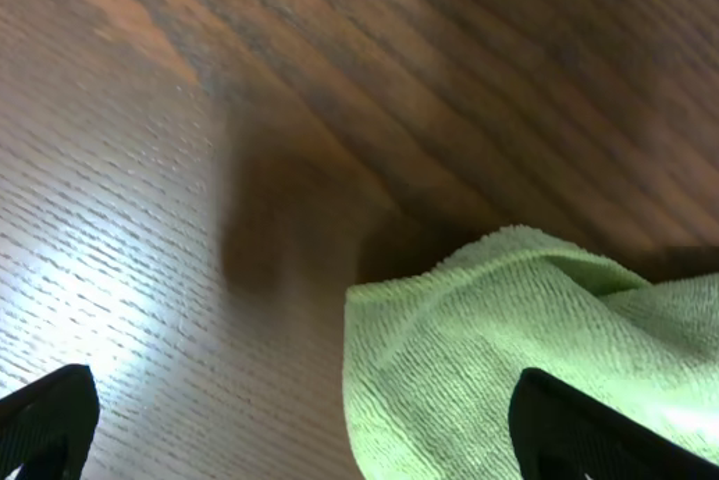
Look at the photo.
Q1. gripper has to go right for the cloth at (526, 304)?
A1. yes

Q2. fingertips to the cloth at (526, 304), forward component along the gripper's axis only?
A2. 0.044 m more.

